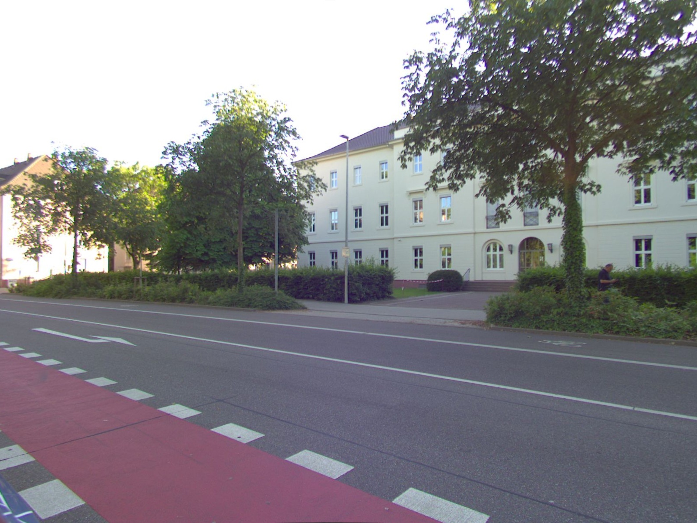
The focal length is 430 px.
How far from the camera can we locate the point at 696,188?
26.4 m

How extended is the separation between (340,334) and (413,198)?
94.6ft

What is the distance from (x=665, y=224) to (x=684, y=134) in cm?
2163

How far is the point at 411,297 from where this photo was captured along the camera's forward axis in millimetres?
27309

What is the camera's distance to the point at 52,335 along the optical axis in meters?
10.1

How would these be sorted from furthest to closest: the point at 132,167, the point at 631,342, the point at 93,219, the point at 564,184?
the point at 132,167 → the point at 93,219 → the point at 564,184 → the point at 631,342

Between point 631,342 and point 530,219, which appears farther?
point 530,219

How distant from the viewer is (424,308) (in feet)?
68.0

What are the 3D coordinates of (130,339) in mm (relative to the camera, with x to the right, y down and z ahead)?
(-4860, 1683, 9497)

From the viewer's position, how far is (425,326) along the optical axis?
12.9m

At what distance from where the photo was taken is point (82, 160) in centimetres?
2941

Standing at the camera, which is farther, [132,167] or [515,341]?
[132,167]

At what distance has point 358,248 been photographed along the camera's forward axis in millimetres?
42250

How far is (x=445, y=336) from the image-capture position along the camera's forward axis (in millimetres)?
10693

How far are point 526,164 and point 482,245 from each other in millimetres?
23737

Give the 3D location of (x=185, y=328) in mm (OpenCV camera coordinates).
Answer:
(-4371, 1761, 11528)

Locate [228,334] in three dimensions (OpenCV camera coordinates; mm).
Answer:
(-2936, 1739, 10476)

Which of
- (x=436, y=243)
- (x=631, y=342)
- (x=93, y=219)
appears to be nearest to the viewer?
(x=631, y=342)

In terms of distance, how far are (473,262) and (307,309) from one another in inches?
759

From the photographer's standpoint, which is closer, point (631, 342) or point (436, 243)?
point (631, 342)

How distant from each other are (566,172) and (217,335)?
39.2 ft

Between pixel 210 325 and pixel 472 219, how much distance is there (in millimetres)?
26551

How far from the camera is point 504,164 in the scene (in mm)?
14798
